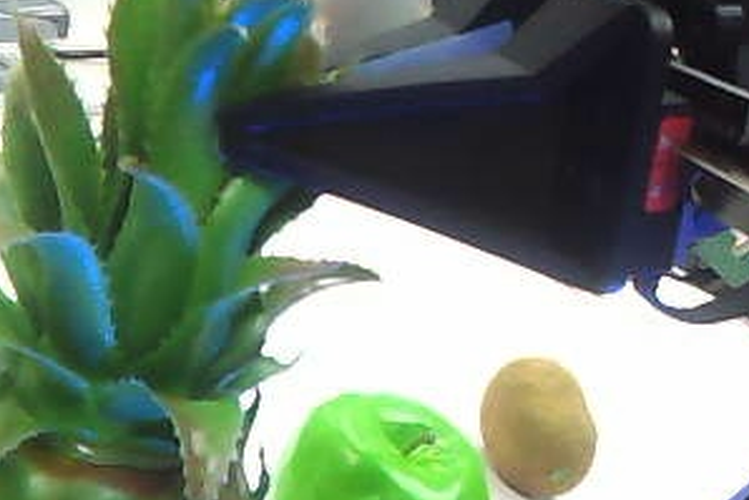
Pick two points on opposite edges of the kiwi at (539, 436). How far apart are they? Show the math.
Actual size: about 6.8 cm
Edge pixels: (511, 362), (561, 493)
Size in pixels = sqrt((561 - 511)^2 + (493 - 362)^2) = 140 px
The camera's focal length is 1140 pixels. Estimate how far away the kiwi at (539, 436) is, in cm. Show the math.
Depth = focal length * actual size / size in pixels = 1140 * 6.8 / 140 = 55.4 cm
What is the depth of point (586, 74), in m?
0.218
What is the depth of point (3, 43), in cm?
71.6
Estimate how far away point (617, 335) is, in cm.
81.6
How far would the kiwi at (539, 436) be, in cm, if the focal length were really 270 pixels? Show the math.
Depth = focal length * actual size / size in pixels = 270 * 6.8 / 140 = 13.1 cm
